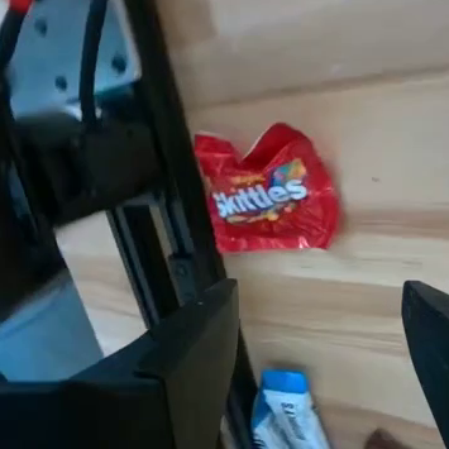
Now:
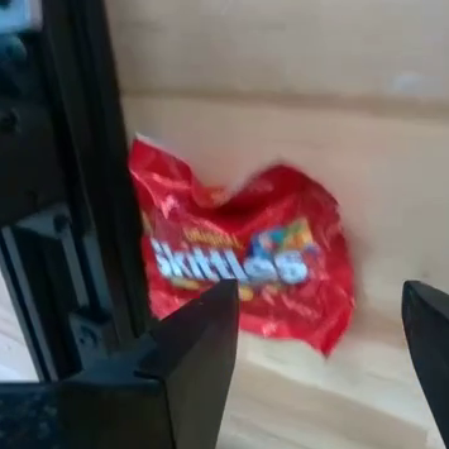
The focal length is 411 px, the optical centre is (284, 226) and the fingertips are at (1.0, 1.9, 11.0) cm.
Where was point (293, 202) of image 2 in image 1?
[289, 148]
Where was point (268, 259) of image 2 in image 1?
[282, 186]
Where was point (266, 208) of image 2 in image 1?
[275, 155]
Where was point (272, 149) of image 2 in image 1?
[272, 121]
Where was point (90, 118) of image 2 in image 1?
[169, 126]
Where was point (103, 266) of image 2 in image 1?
[185, 220]
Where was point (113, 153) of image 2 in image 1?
[185, 145]
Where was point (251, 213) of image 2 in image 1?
[267, 159]
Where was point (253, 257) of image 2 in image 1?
[273, 186]
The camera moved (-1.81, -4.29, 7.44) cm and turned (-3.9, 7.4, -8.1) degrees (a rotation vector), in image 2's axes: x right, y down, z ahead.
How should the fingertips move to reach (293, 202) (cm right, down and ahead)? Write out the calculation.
In image 1: (289, 148)
Lens distortion: small
Corrected for the turn = (289, 148) rotated by (3.9, -7.4, 8.1) degrees = (249, 116)
Shift in y = 116 − 202 = -86 px
Pixels from centre = 116 − 226 = -110 px
Depth = (focal length × move down − pixels from centre × move ahead) / shift = (411 × (-4.29) − (-110) × 7.44) / (-86) = (-1763.19 − (-818.4)) / (-86) = -944.79 / (-86) = 11.0 cm
Right of the camera = (x − centre x) × depth / focal length = (293 − 284) × 11.0 / 411 = 0.2 cm
Down from the camera = (y − centre y) × depth / focal length = (202 − 226) × 11.0 / 411 = -0.6 cm
From the fingertips = (right, down, depth) − fingertips = (0.2, -0.6, 11.0) − (1.0, 1.9, 11.0) = (-0.8, -2.5, 0.0) cm
Would the fingertips close on that exact spot? no
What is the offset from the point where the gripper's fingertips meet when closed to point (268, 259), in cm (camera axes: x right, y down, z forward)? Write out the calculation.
In image 1: (282, 186)
Lens distortion: small
Corrected for the turn = (282, 186) rotated by (3.9, -7.4, 8.1) degrees = (236, 153)
Shift in y = 153 − 259 = -106 px
Pixels from centre = 153 − 226 = -73 px
Depth = (focal length × move down − pixels from centre × move ahead) / shift = (411 × (-4.29) − (-73) × 7.44) / (-106) = (-1763.19 − (-543.12)) / (-106) = -1220.07 / (-106) = 11.5 cm
Right of the camera = (x − centre x) × depth / focal length = (268 − 284) × 11.5 / 411 = -0.4 cm
Down from the camera = (y − centre y) × depth / focal length = (259 − 226) × 11.5 / 411 = 0.9 cm
From the fingertips = (right, down, depth) − fingertips = (-0.4, 0.9, 11.5) − (1.0, 1.9, 11.0) = (-1.4, -1.0, 0.5) cm
Would the fingertips close on that exact spot? maybe
